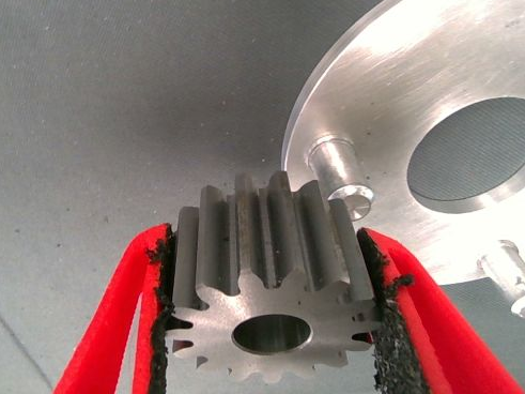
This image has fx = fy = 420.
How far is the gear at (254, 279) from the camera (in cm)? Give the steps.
Real size: about 3.6 cm
Opposite edges: (173, 291), (364, 263)
Size in the image = sqrt((364 - 173)^2 + (291 - 263)^2) = 193 px
Depth = focal length * real size / size in the image = 420 * 3.6 / 193 = 7.8 cm
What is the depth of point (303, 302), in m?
0.075
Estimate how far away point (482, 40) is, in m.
0.122
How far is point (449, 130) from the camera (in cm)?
14.3
